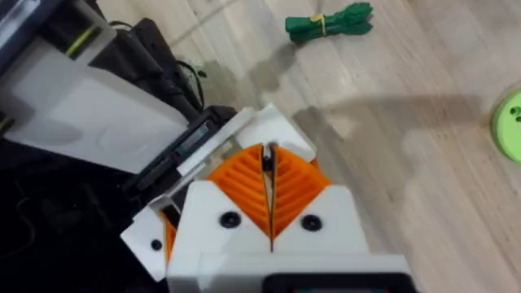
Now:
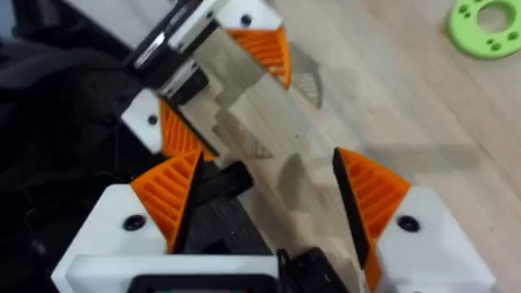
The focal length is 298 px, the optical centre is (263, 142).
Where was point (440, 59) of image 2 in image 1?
[476, 155]
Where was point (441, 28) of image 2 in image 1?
[485, 121]
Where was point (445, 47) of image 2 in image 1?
[485, 143]
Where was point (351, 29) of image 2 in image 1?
[381, 104]
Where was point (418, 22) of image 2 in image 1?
[459, 110]
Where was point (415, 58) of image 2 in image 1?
[449, 149]
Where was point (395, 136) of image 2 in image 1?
[413, 226]
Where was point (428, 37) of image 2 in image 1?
[468, 128]
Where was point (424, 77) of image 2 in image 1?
[455, 171]
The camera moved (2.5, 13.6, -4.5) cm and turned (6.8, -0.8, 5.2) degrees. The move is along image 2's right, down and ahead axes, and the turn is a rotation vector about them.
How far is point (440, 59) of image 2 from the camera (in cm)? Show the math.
Same point in image 1: (476, 155)
Lens distortion: small
Without the rotation = (476, 155) rotated by (-6.8, 0.8, -5.2) degrees = (486, 171)
Disparity in y = 171 - 59 = 112 px
Pixels from centre = 171 - 142 = 29 px
Depth = (focal length * move down - pixels from centre * move ahead) / disparity = (298 * 13.6 - 29 * (-4.5)) / 112 = (4052.8 - (-130.5)) / 112 = 4183.3 / 112 = 37.4 cm
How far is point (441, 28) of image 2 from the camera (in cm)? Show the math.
Same point in image 1: (485, 121)
Lens distortion: small
Without the rotation = (485, 121) rotated by (-6.8, 0.8, -5.2) degrees = (489, 136)
Disparity in y = 136 - 28 = 108 px
Pixels from centre = 136 - 142 = -6 px
Depth = (focal length * move down - pixels from centre * move ahead) / disparity = (298 * 13.6 - (-6) * (-4.5)) / 108 = (4052.8 - 27) / 108 = 4025.8 / 108 = 37.3 cm
